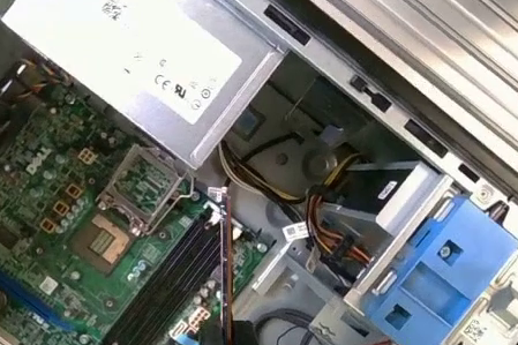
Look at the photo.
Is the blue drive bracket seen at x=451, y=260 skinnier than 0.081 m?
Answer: yes
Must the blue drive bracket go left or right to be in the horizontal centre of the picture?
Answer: left
